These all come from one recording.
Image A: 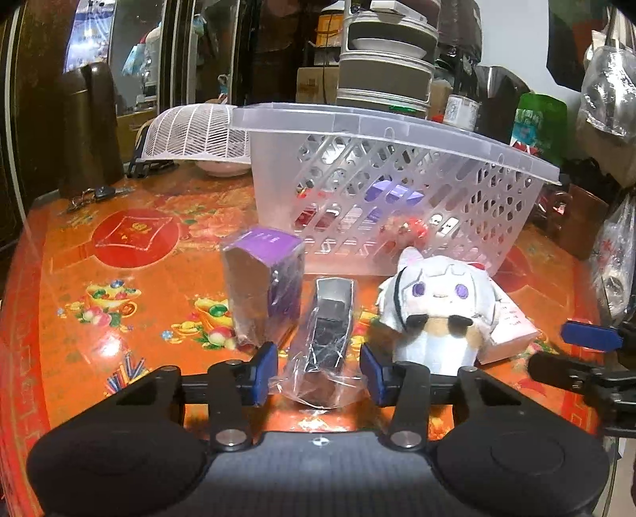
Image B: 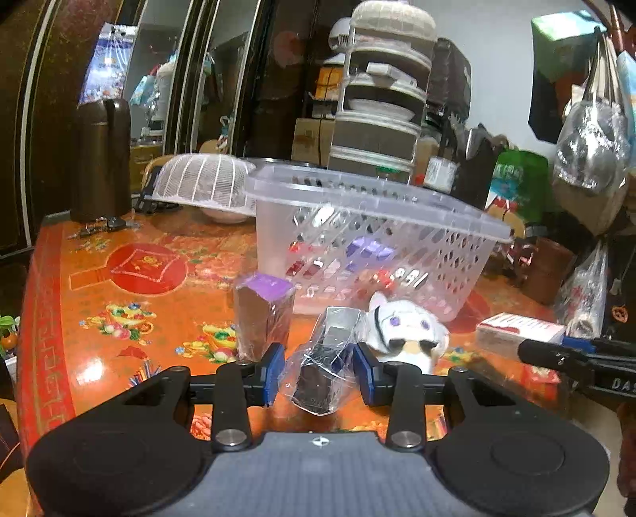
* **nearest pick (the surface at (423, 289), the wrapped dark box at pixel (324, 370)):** The wrapped dark box at pixel (324, 370).
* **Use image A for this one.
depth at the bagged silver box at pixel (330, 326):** 14.4 centimeters.
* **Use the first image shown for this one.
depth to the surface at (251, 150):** 18.7 centimeters.
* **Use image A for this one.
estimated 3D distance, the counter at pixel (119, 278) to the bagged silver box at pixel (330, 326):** 20.2 centimeters.
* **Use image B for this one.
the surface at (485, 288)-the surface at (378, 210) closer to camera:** The surface at (378, 210).
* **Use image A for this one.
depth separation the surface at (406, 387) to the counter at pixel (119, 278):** 13.8 centimeters.
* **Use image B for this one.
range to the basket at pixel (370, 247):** 26.4 centimeters.
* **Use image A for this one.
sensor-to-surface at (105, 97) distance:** 35.8 centimeters.
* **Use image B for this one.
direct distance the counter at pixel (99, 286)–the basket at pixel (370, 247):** 30.7 centimeters.
